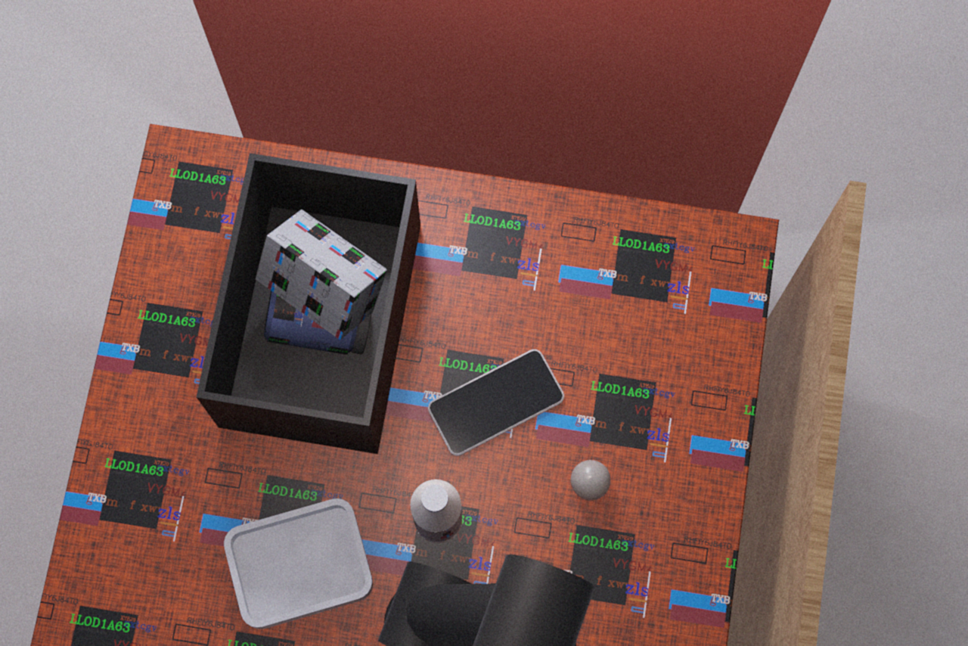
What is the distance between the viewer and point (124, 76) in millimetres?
3080

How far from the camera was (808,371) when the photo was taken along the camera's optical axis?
84.10 inches

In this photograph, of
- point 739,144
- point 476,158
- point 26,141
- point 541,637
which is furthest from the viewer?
point 26,141

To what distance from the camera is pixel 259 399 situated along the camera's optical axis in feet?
6.926

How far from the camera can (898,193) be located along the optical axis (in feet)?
9.912

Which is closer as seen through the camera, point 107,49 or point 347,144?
point 347,144

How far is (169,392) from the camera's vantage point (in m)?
2.116

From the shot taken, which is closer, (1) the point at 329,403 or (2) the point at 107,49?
(1) the point at 329,403

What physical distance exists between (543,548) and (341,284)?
407 mm

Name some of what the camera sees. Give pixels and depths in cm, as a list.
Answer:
- box (321, 274): 196.9 cm
- tray (298, 563): 205.7 cm

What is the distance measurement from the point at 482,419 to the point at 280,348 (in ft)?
0.879

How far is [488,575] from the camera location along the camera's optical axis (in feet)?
6.748

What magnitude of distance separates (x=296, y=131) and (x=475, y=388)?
2.829 ft

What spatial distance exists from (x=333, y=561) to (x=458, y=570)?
15.1 cm

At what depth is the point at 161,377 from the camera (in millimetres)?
2122

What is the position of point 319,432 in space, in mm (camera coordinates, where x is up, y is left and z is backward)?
(-129, 195, -2020)

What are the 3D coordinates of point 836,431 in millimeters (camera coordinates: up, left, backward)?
(-125, -404, -1960)

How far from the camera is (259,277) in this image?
80.05 inches
